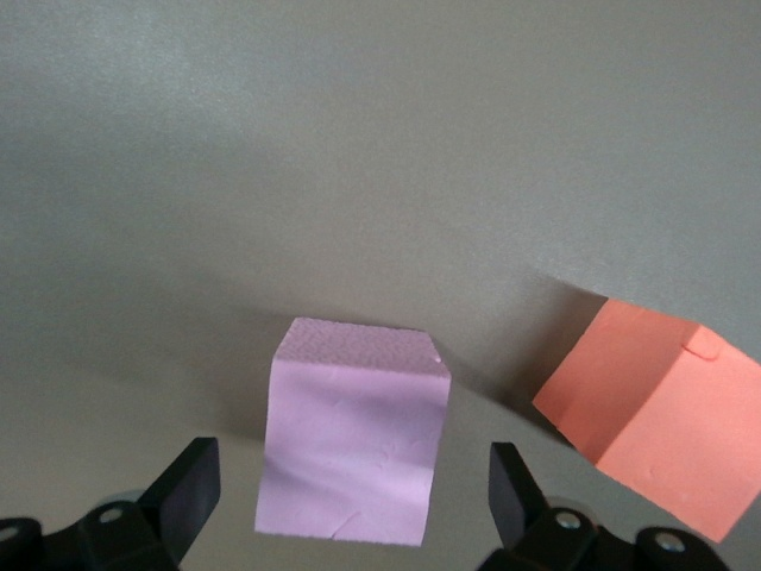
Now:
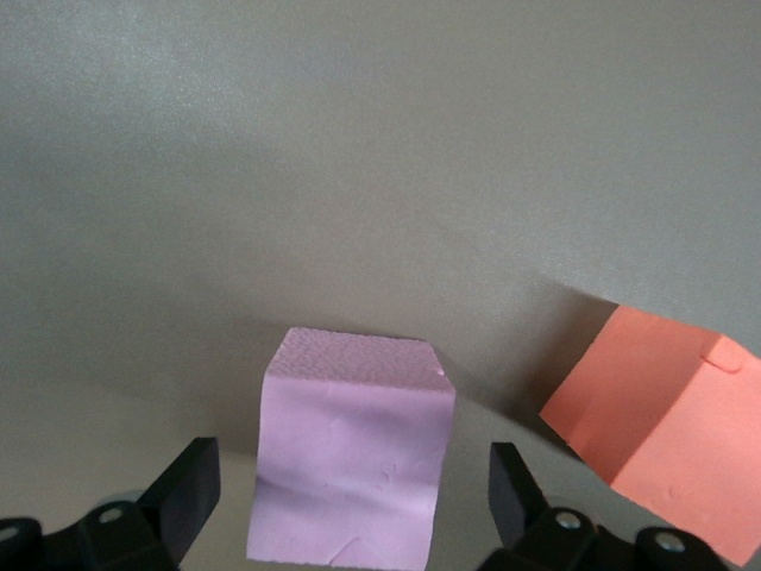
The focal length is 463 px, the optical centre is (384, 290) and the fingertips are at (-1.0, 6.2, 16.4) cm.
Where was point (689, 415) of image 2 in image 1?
[669, 400]
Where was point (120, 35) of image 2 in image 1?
[136, 38]
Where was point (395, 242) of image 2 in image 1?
[395, 237]
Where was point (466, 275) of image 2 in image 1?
[463, 269]
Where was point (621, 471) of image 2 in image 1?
[605, 452]
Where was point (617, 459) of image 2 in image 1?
[602, 441]
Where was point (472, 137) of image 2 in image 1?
[469, 137]
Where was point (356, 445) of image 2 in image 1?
[358, 426]
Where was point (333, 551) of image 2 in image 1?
[336, 525]
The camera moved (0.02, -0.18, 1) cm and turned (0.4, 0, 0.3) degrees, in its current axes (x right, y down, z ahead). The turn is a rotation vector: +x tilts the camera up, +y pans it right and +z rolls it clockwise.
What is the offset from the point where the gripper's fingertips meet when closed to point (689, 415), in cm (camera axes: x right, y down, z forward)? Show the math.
In image 1: (669, 400)
Lens distortion: small
Without the rotation = (669, 400) rotated by (-0.4, 0, -0.3) degrees = (670, 402)
Parallax in x = 670 - 689 = -19 px
Pixels from centre = 670 - 384 = 286 px
Depth = (focal length · move right - pixels from centre · move ahead) / parallax = (463 · 0.02 - 286 · 1) / (-19) = (9.26 - 286) / (-19) = -276.74 / (-19) = 14.6 cm
Right of the camera = (x - centre x) · depth / focal length = (689 - 384) · 14.6 / 463 = 9.6 cm
Down from the camera = (y - centre y) · depth / focal length = (415 - 290) · 14.6 / 463 = 3.9 cm
Offset = (right, down, depth) - fingertips = (9.6, 3.9, 14.6) - (-1.0, 6.2, 16.4) = (10.6, -2.3, -1.8) cm
Would closing now pinch that exact spot? no
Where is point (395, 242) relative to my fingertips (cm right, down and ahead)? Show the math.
In image 1: (395, 237)
Lens distortion: small
Without the rotation = (395, 237) rotated by (-0.4, 0, -0.3) degrees = (395, 240)
Parallax in y = 240 - 242 = -2 px, too small to triangulate
Depth ≈ 19.3 cm
Right of the camera = (x - centre x) · depth / focal length = (395 - 384) · 19.3 / 463 = 0.5 cm
Down from the camera = (y - centre y) · depth / focal length = (242 - 290) · 19.3 / 463 = -2.0 cm
Offset = (right, down, depth) - fingertips = (0.5, -2.0, 19.3) - (-1.0, 6.2, 16.4) = (1.5, -8.2, 2.9) cm
Would closing now pinch that exact spot? no
